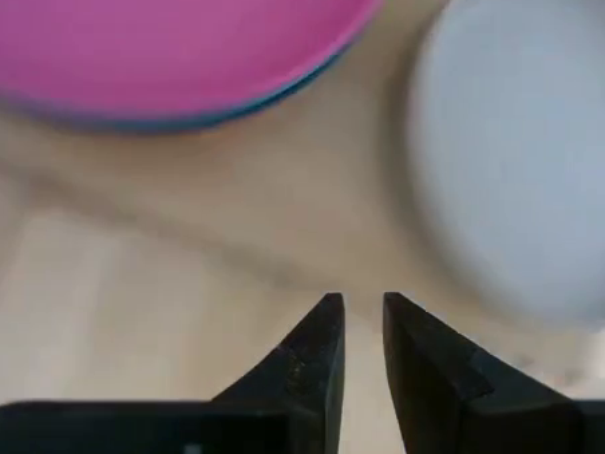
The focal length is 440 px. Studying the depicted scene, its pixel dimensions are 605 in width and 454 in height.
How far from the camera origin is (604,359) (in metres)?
0.296

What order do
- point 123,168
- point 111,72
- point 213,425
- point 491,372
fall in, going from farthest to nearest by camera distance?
point 123,168 → point 111,72 → point 491,372 → point 213,425

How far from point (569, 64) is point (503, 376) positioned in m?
0.259

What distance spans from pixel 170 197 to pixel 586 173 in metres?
0.234

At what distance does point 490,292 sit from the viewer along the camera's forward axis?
22.3 centimetres

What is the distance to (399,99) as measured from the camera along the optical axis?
0.721ft

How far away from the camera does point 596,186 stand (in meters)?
0.249

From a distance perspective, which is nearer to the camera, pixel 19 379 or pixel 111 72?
pixel 111 72

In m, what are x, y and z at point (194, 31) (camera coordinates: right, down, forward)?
(-0.039, -0.070, 0.159)

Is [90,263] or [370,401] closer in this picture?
[90,263]

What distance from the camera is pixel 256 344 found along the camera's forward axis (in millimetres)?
232

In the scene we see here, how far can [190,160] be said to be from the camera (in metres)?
0.189

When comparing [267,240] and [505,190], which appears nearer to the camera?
[267,240]

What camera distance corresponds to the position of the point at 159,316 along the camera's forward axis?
22.0 cm

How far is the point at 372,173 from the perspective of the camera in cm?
21.1

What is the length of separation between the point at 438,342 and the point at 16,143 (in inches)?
6.76

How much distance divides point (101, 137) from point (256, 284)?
10.3 cm

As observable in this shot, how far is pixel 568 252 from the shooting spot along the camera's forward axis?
23.9 centimetres

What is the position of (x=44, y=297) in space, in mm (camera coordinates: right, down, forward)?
(-118, 33, 206)

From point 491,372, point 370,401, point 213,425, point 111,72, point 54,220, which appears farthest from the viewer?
point 370,401

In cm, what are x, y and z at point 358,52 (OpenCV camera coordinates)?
(2.8, -8.7, 21.6)

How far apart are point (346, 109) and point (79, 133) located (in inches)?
4.58

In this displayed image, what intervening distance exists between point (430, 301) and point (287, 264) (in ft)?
0.248
